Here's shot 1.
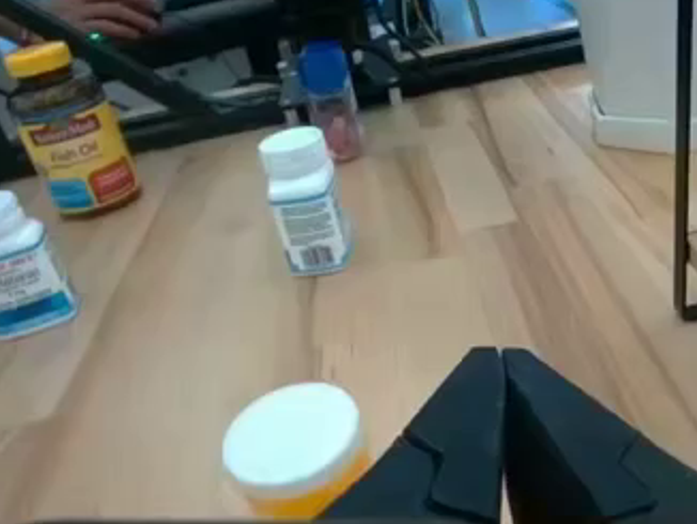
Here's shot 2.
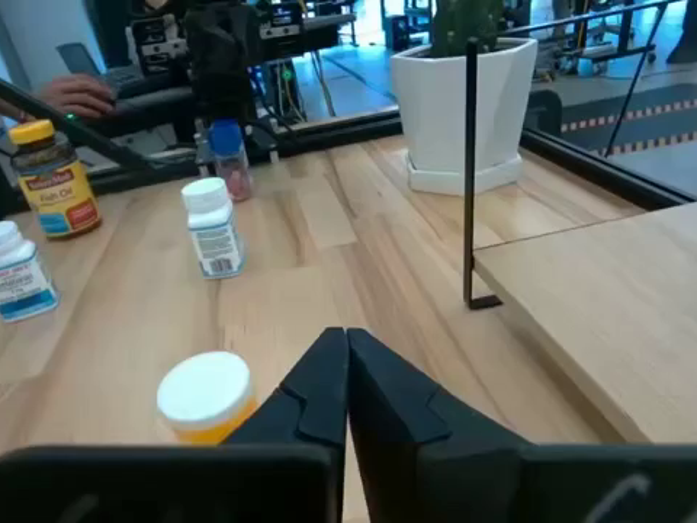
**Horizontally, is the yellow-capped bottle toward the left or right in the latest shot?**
left

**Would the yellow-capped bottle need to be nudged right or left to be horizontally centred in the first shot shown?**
right

